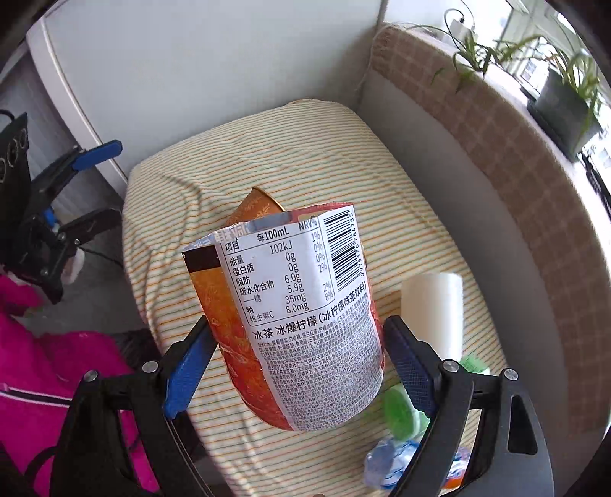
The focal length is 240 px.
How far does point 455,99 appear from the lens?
10.61 inches

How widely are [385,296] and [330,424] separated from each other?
20.1 cm

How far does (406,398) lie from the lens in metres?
0.179

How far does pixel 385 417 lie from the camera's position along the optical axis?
20.7cm

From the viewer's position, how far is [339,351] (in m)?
0.081

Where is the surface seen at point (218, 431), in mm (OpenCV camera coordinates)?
(-90, 193, 191)

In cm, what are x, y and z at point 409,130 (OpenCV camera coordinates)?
(22.7, -25.8, 40.8)

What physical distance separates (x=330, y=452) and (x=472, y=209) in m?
0.437

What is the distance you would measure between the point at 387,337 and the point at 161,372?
0.100 metres

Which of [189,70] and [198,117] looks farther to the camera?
[198,117]

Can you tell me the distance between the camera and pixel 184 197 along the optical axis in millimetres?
304

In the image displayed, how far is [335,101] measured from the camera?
0.491 metres

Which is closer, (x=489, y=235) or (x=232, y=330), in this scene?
(x=232, y=330)

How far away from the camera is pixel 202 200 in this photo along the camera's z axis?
0.987ft

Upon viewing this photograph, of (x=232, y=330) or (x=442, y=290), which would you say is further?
(x=442, y=290)

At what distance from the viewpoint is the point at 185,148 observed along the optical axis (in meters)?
0.349

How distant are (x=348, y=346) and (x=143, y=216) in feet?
1.107

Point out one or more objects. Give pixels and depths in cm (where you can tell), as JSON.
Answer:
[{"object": "white cup", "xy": [435, 310], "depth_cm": 19.5}, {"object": "crushed clear bottle", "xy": [397, 463]}, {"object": "cut-bottle cup", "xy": [290, 321], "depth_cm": 7.4}]
